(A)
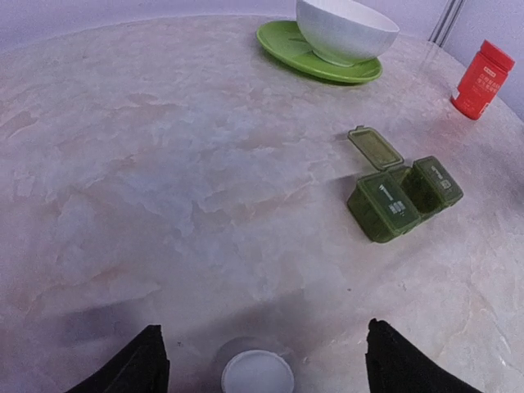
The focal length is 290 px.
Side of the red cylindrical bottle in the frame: right.
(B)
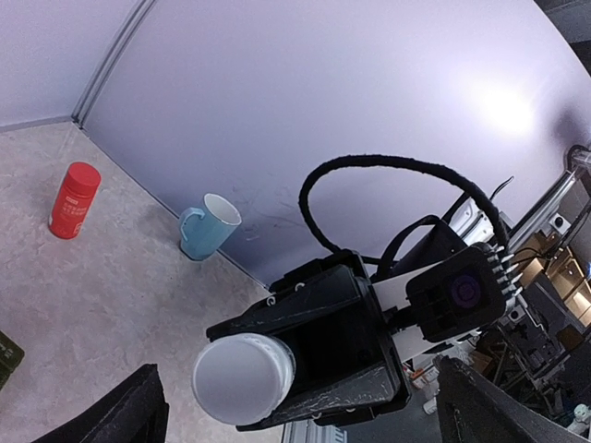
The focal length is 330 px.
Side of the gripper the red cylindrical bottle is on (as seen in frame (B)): left
